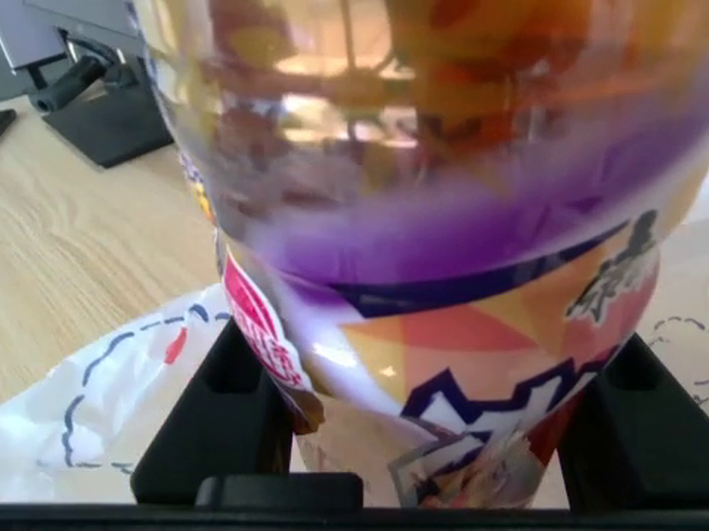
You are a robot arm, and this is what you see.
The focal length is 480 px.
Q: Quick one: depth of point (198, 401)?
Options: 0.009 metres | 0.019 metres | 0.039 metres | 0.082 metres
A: 0.082 metres
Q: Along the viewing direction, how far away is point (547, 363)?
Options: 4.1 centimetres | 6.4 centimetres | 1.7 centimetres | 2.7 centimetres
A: 6.4 centimetres
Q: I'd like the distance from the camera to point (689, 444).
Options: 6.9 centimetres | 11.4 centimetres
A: 6.9 centimetres
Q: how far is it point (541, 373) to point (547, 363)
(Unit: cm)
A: 0.2 centimetres
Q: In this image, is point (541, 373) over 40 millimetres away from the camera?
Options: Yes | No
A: Yes
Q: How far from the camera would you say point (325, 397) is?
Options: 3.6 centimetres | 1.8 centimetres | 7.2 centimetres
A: 7.2 centimetres
